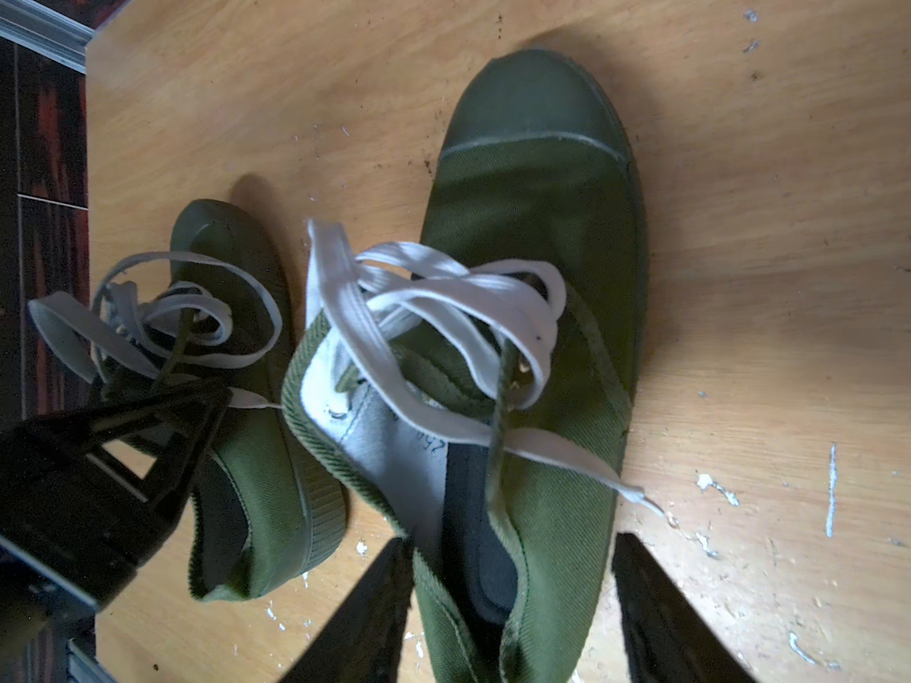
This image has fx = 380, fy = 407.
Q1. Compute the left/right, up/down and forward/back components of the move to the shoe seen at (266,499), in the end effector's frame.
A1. left: 13.5cm; down: 8.6cm; forward: 9.3cm

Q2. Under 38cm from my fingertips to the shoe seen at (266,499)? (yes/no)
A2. yes

